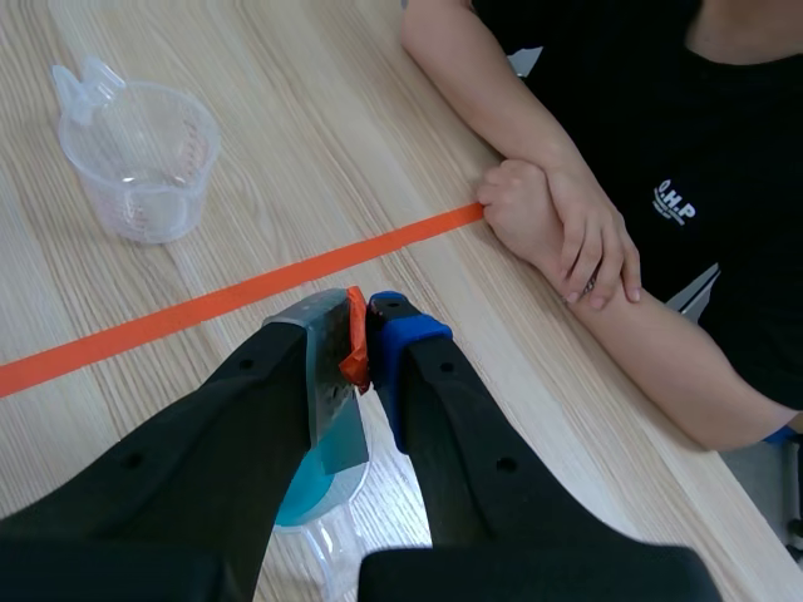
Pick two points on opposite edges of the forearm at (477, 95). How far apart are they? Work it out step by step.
True size ≈ 7.1 cm
Edge pixels: (458, 111), (511, 68)
Size in the image = sqrt((511 - 458)^2 + (111 - 68)^2) = 68 px
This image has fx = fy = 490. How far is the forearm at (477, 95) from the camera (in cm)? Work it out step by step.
Depth = focal length * true size / size in the image = 490 * 7.1 / 68 = 51.2 cm
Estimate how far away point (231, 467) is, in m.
0.076
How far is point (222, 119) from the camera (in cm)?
45.4
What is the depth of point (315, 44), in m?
0.543
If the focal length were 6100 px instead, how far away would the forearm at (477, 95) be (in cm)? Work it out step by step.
Depth = focal length * true size / size in the image = 6100 * 7.1 / 68 = 636.9 cm
